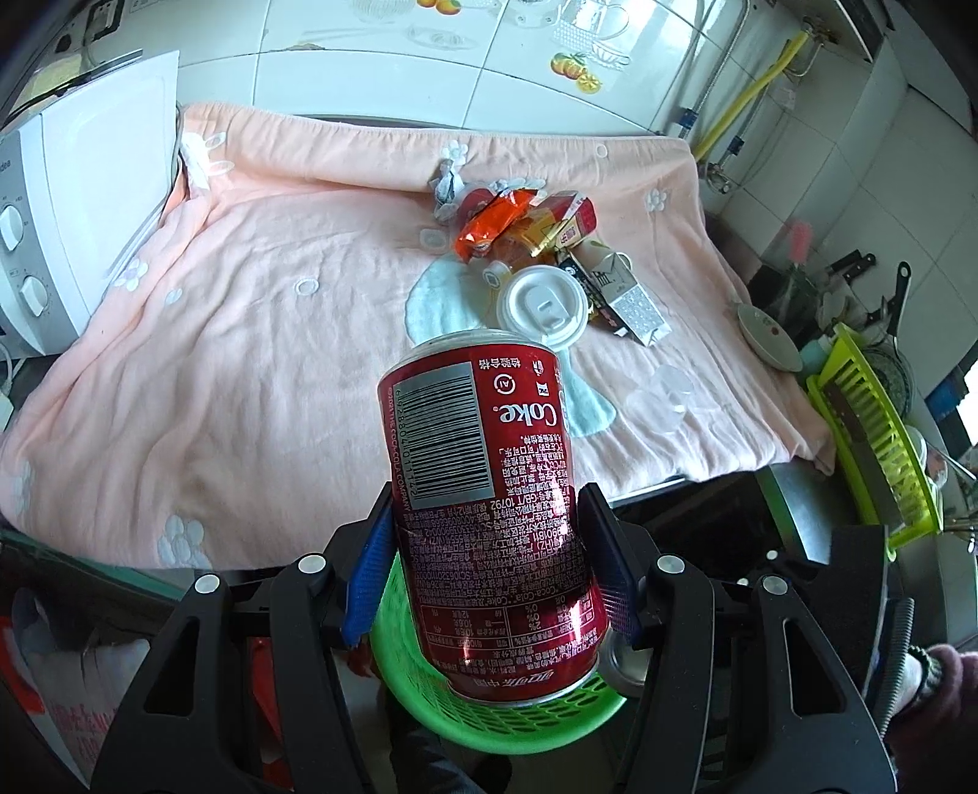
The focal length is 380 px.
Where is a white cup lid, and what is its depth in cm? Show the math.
Pixel: (541, 304)
Endpoints: (503, 287), (586, 321)
Apparent size = √((586 − 503)² + (321 − 287)²) = 90 px
Physical size ≈ 9.0 cm
Distance = focal length × physical size / apparent size = 380 × 9.0 / 90 = 38.0 cm
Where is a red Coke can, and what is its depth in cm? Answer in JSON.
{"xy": [507, 610], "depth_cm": 8.4}
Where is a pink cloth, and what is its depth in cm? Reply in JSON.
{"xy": [208, 426], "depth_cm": 22.0}
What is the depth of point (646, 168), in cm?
52.1
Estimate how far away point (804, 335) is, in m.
0.630
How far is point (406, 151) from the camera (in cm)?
44.7
